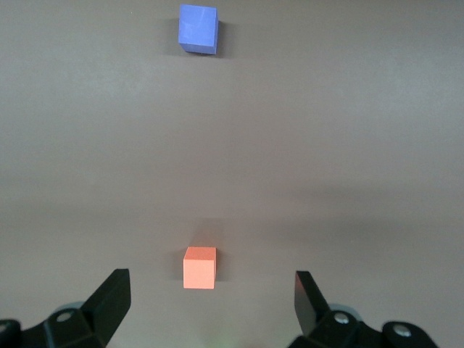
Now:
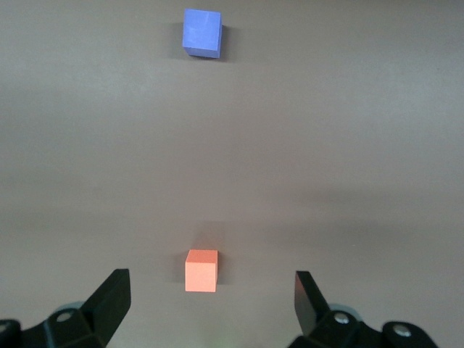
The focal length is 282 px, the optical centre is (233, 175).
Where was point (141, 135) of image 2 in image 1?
[137, 132]
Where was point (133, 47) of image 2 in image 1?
[129, 44]
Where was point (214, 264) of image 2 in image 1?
[212, 261]
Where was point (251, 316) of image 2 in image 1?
[250, 313]
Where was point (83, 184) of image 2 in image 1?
[81, 182]
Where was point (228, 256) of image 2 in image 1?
[226, 253]
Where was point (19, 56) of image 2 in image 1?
[14, 54]
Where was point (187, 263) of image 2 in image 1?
[185, 260]
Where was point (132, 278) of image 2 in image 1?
[132, 278]
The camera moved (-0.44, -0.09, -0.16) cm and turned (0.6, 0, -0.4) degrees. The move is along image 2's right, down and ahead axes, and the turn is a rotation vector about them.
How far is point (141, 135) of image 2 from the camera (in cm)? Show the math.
Match in image 1: (137, 132)
Lens distortion: small
Corrected for the turn = (137, 132) rotated by (-0.6, 0, 0.4) degrees = (137, 134)
Parallax in x = 137 − 141 = -4 px, too small to triangulate
Depth ≈ 55.0 cm
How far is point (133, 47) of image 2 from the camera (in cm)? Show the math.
Match in image 1: (129, 44)
Lens distortion: small
Corrected for the turn = (129, 44) rotated by (-0.6, 0, 0.4) degrees = (130, 47)
Parallax in x = 130 − 133 = -3 px, too small to triangulate
Depth ≈ 52.1 cm
